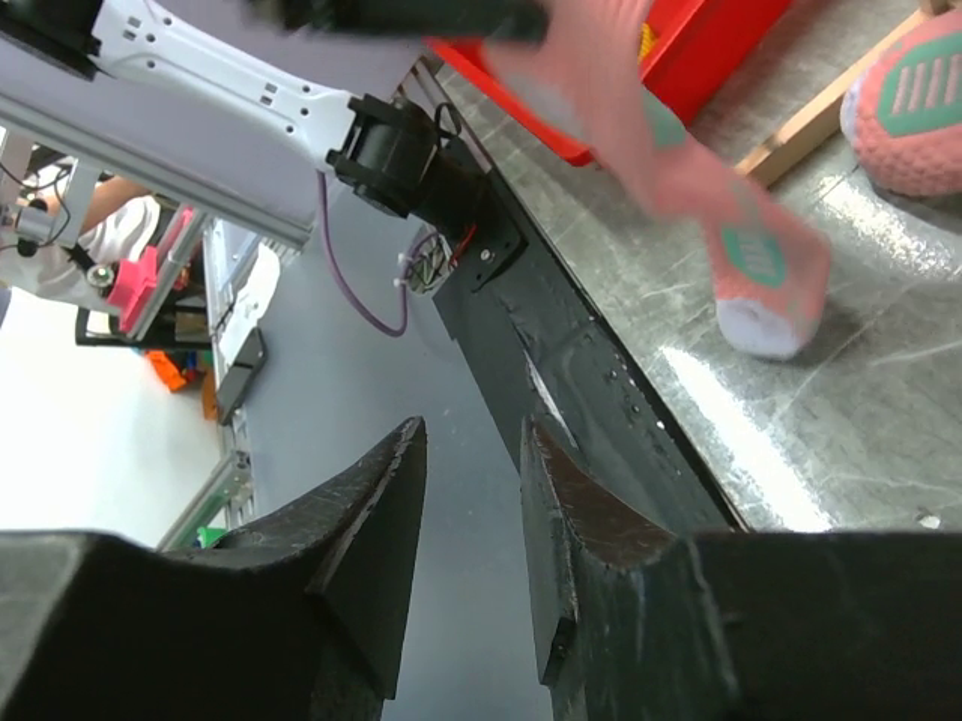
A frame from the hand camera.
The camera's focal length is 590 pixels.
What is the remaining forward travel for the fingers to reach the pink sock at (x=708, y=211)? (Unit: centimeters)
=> 14.2 cm
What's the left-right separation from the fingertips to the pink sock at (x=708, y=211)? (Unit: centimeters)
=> right by 10.2 cm
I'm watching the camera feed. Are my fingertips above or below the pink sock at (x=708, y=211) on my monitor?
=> below
